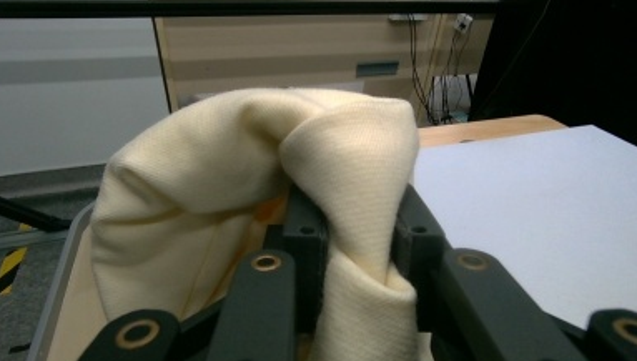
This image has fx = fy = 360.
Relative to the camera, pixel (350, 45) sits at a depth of 151.8 centimetres.
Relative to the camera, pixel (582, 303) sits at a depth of 33.7 centimetres.
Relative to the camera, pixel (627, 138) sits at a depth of 132.0 centimetres.
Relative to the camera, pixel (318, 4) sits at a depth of 108.9 centimetres.
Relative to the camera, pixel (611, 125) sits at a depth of 136.5 centimetres.
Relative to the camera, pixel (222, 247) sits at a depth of 12.1 centimetres.
